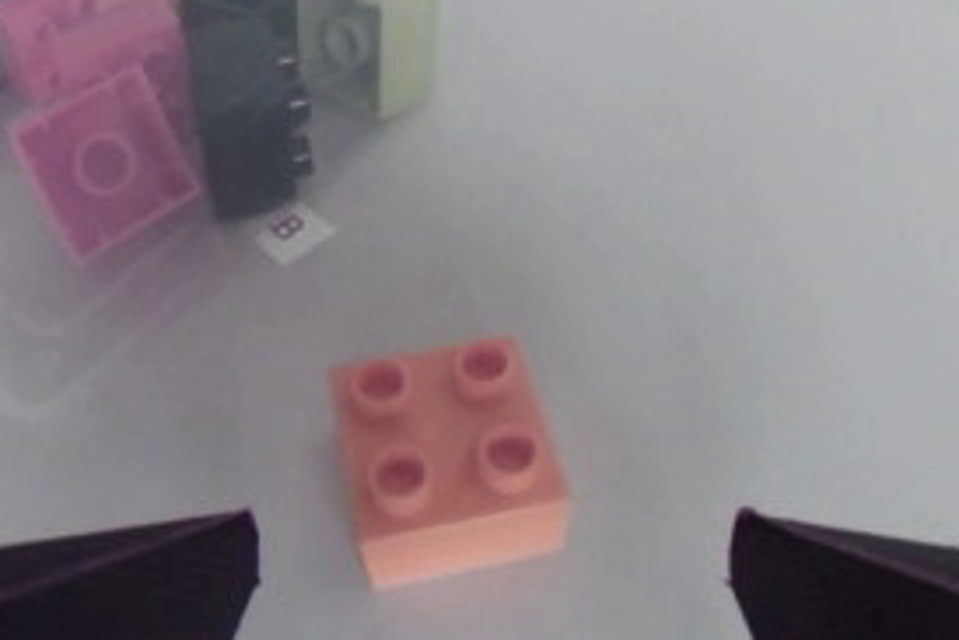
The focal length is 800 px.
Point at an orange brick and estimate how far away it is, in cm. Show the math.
Pixel: (439, 459)
Endpoints: (428, 350), (471, 566)
Size in the image = √((471 − 428)² + (566 − 350)²) = 220 px
Actual size ≈ 3.5 cm
Distance from the camera = focal length × actual size / size in the image = 800 × 3.5 / 220 = 12.7 cm
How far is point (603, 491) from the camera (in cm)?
13.4
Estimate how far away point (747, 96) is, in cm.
21.1
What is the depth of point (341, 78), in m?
0.180
